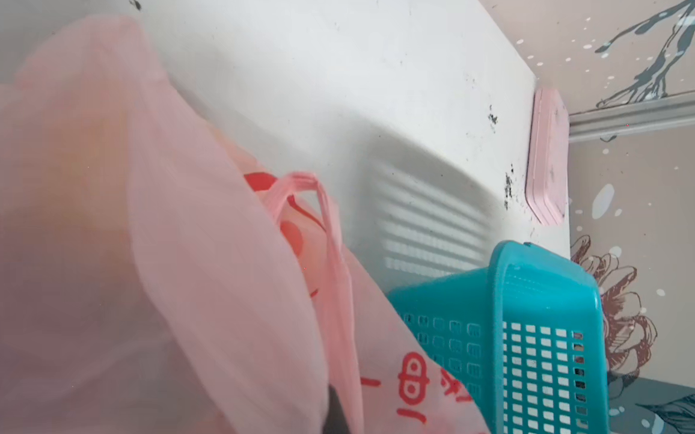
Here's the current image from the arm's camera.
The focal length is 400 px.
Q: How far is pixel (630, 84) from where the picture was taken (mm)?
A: 732
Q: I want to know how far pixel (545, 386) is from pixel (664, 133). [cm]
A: 56.9
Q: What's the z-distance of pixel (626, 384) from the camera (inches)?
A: 29.4
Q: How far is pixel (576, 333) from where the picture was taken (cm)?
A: 44.6
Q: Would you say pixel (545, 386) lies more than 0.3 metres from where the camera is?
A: Yes.
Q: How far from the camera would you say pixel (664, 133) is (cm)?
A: 77.1
